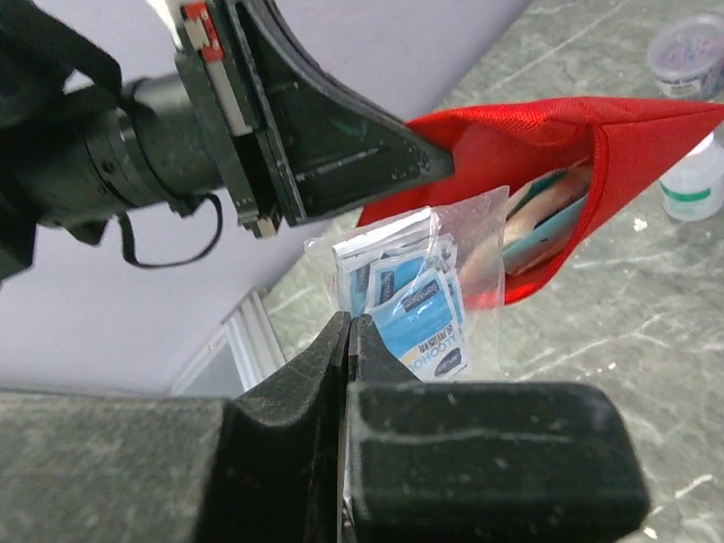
Which is the closer of the two, the point at (554, 140) or the point at (610, 395)?
the point at (554, 140)
Which is the closer of the two, the point at (348, 345) or the point at (114, 144)?
the point at (348, 345)
Which is the closer of the two, the point at (281, 111) or the point at (475, 274)?
the point at (475, 274)
